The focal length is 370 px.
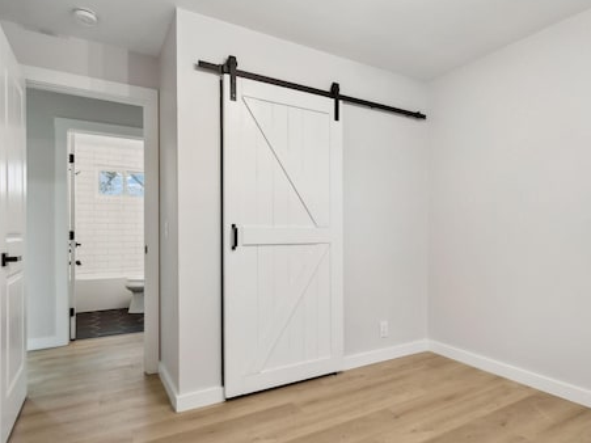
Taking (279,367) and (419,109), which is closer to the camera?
(279,367)

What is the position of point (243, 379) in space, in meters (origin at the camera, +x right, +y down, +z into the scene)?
(-0.35, 1.06, 2.48)

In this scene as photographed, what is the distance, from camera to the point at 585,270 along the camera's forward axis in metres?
2.30

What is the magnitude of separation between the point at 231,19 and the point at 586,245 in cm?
277

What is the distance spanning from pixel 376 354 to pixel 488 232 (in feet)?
4.51

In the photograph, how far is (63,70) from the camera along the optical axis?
2.70 meters

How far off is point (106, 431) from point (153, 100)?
2324mm

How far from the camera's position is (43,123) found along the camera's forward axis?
3621 millimetres

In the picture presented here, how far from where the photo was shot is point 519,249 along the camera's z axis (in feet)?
8.82

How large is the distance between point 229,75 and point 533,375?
2.98 m

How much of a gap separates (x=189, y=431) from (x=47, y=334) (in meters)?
2.36

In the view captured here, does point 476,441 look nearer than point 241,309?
Yes

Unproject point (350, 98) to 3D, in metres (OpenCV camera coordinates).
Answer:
(0.46, -1.01, 2.99)

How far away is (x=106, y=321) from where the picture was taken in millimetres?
4741

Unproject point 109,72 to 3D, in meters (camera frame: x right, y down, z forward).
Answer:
(-1.41, -1.13, 2.83)

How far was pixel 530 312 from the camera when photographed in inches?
103

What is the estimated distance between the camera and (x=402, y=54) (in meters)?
2.95

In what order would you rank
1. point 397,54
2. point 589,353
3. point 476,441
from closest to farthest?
1. point 476,441
2. point 589,353
3. point 397,54

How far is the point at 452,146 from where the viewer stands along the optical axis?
3223 millimetres

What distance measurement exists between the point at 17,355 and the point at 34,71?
74.4 inches

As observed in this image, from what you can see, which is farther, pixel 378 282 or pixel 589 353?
pixel 378 282

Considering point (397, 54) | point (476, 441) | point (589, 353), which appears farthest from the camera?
point (397, 54)

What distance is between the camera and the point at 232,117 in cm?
247
